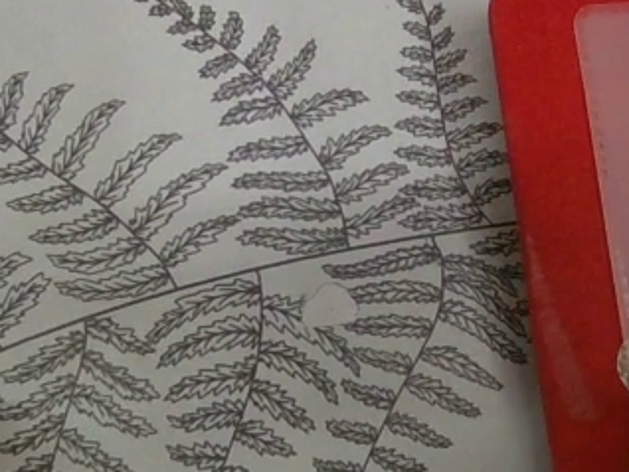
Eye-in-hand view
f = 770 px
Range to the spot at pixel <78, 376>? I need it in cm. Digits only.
10.5

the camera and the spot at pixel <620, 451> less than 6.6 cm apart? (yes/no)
No.

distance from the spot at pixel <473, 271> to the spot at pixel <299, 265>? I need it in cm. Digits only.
2.5

